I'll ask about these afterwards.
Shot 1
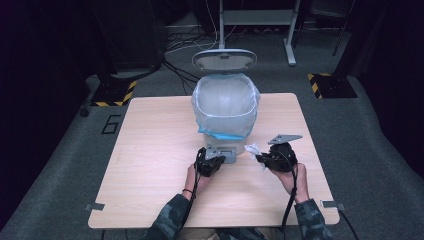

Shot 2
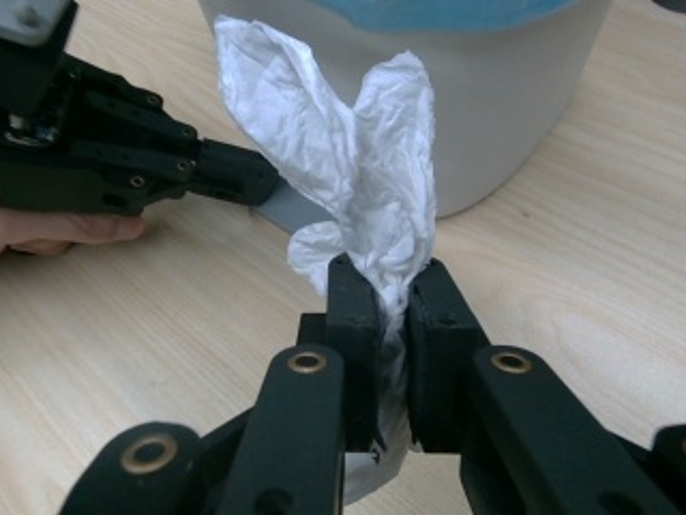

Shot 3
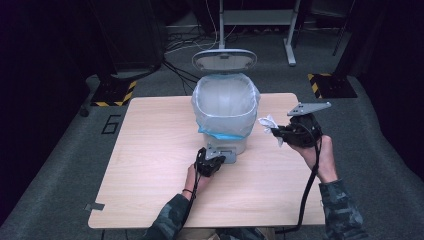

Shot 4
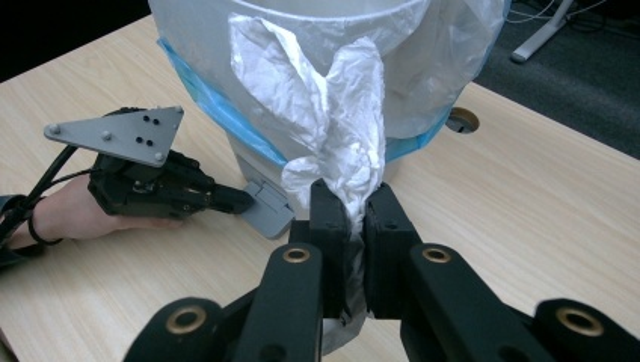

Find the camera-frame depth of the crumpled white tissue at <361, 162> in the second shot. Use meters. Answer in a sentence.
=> The crumpled white tissue at <361, 162> in the second shot sits about 0.096 m away.
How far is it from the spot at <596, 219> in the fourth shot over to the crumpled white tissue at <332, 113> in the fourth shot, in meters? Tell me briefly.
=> Approximately 0.406 m.
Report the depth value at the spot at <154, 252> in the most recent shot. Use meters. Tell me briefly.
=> That's 0.337 m.
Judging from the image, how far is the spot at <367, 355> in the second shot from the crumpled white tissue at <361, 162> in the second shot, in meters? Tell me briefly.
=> ~0.040 m
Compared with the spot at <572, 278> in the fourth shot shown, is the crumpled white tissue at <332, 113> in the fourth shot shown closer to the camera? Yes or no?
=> yes
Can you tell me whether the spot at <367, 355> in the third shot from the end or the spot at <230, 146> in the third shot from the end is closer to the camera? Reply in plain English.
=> Going with the spot at <367, 355> in the third shot from the end.
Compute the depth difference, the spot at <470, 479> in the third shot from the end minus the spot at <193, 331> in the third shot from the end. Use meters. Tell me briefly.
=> Approximately -0.151 m.
